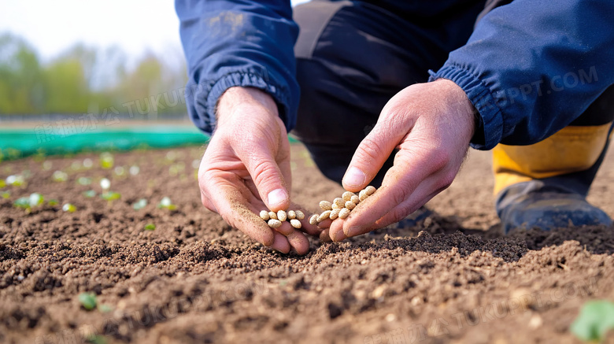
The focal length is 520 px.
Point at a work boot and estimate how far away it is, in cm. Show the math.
Position in the image: (545, 208)
Opposite edges: (497, 203), (611, 219)
Span in pixels = sqrt((611 - 497)**2 + (219 - 203)**2) = 115 px
Real span ~ 15.0 cm
Distance from the camera = focal length * real span / span in pixels = 520 * 15.0 / 115 = 67.8 cm
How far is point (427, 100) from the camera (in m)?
0.52
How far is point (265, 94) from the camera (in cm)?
66.9
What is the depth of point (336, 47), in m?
0.83
